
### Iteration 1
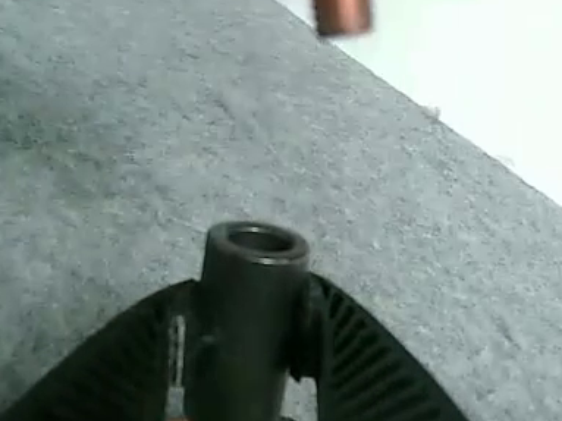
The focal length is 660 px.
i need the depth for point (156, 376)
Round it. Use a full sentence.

From the lens, point (156, 376) is about 4 inches away.

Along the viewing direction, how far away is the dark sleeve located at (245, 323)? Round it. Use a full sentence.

From where the picture was taken, the dark sleeve located at (245, 323) is about 5 inches away.


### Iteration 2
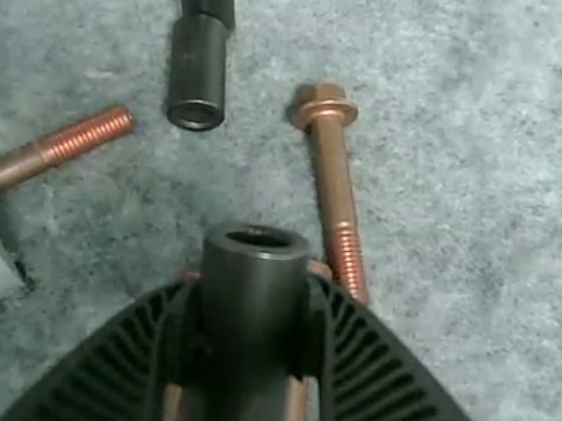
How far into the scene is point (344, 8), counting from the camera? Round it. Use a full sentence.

Point (344, 8) has a depth from the camera of 9 inches.


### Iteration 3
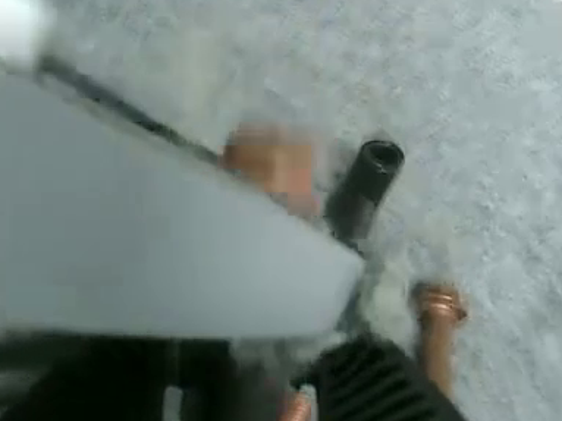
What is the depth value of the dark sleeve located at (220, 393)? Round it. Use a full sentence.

By my estimate, the dark sleeve located at (220, 393) is 4 inches from the camera.

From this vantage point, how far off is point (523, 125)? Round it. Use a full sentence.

The z-distance from the camera to point (523, 125) is 13 inches.

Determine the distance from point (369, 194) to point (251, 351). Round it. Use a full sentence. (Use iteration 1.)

From point (369, 194) to point (251, 351) it is 10 inches.

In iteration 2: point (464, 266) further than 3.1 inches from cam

yes


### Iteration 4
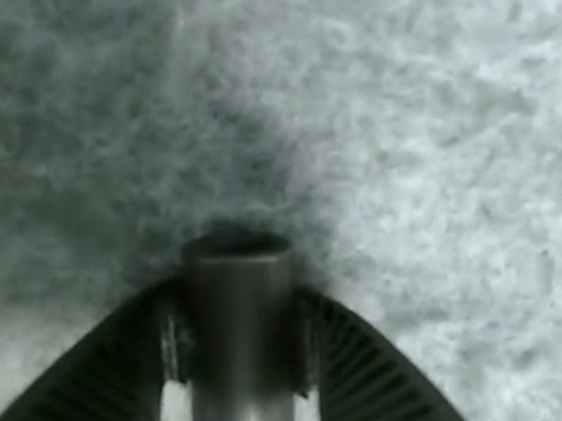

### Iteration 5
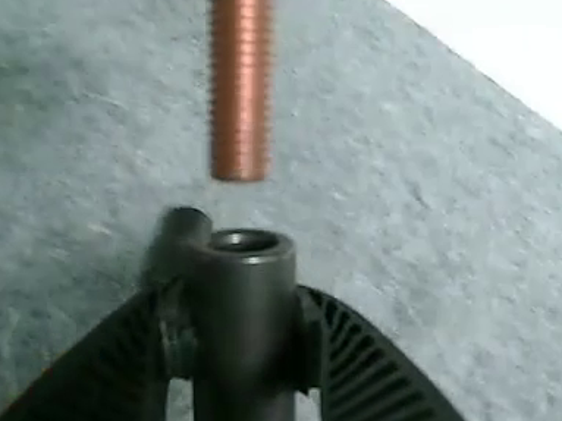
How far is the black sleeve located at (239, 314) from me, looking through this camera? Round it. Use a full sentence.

Along the camera's viewing axis, the black sleeve located at (239, 314) is 4 inches out.

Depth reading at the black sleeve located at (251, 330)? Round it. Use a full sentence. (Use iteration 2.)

In camera coordinates, the black sleeve located at (251, 330) has a depth of 5 inches.

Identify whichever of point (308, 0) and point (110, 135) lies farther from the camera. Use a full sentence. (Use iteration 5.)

When point (308, 0) and point (110, 135) are compared by camera distance, the farther is point (308, 0).

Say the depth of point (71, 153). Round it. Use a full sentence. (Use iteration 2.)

From the lens, point (71, 153) is about 8 inches away.

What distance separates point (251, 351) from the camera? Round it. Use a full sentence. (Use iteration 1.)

The range from the camera to point (251, 351) is 5 inches.

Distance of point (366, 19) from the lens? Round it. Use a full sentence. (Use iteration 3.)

Measured from the camera, point (366, 19) is 14 inches away.

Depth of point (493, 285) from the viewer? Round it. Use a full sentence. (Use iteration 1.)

In camera coordinates, point (493, 285) has a depth of 13 inches.

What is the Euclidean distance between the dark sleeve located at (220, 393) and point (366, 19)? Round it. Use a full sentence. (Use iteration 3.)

The distance from the dark sleeve located at (220, 393) to point (366, 19) is 11 inches.

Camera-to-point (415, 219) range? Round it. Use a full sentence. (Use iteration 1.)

The z-distance from the camera to point (415, 219) is 14 inches.

